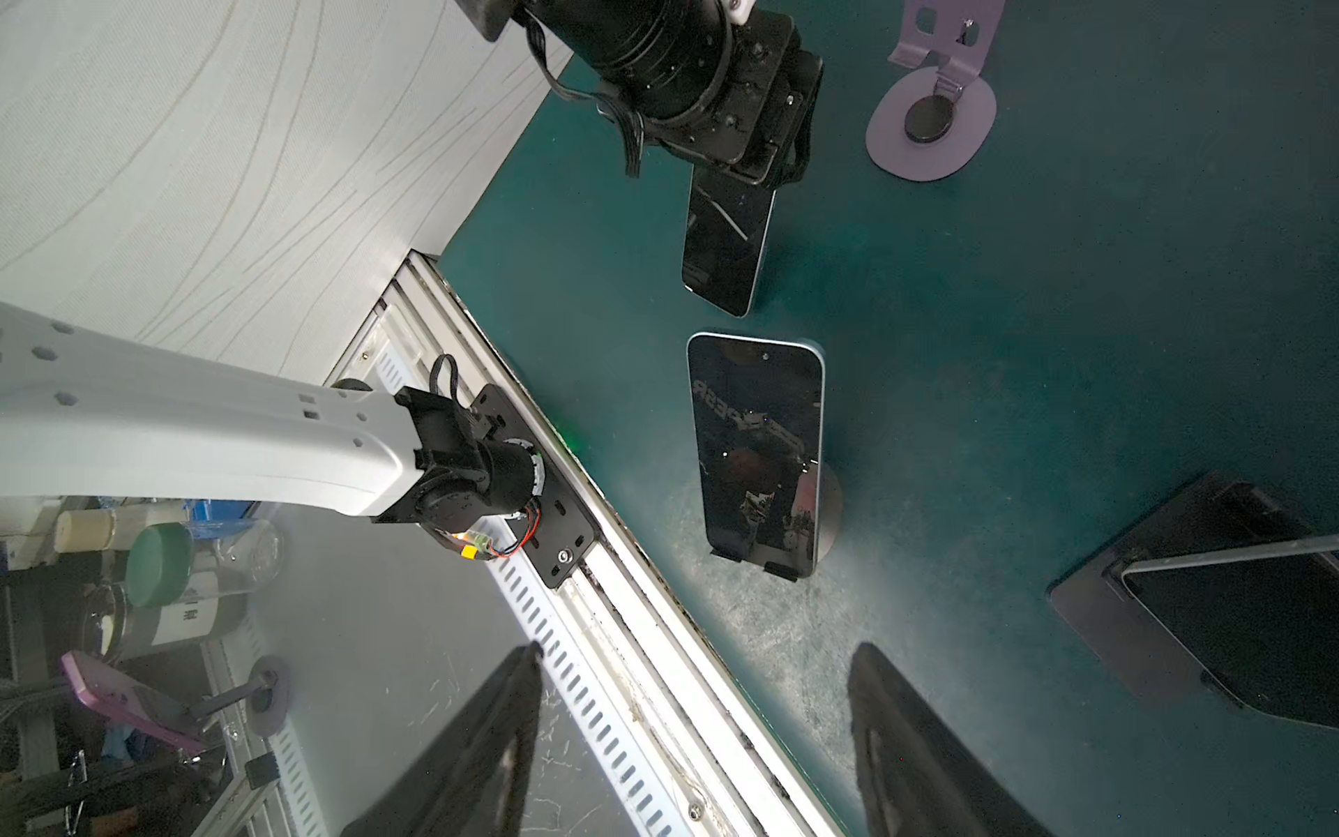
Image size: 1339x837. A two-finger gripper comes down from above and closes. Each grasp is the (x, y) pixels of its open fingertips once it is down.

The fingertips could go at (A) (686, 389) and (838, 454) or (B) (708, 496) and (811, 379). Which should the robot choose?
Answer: A

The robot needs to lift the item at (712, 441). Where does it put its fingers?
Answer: [[688, 455], [842, 488]]

